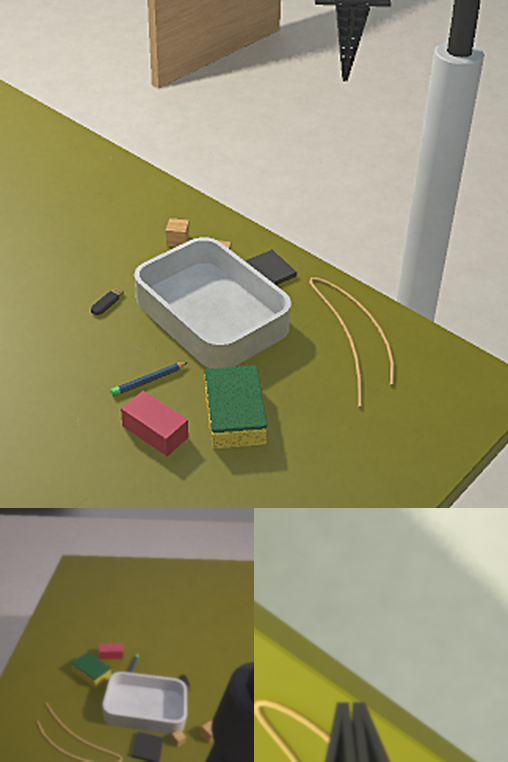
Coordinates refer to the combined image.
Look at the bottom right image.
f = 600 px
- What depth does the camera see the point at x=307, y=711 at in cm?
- 40.9 cm.
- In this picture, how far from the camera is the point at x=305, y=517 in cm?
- 117.1 cm.
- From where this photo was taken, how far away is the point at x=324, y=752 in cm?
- 43.8 cm.
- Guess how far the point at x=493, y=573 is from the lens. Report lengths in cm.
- 129.8 cm.
